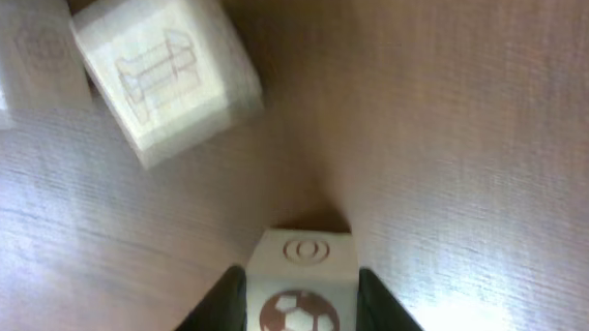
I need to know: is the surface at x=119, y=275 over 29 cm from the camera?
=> Nope.
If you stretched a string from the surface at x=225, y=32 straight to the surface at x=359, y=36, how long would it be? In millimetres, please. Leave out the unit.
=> 42
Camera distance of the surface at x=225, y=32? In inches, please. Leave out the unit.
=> 3.2
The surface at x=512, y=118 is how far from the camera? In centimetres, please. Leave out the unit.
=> 10.1
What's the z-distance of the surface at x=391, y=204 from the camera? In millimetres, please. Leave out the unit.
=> 112
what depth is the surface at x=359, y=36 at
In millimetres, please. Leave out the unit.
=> 100
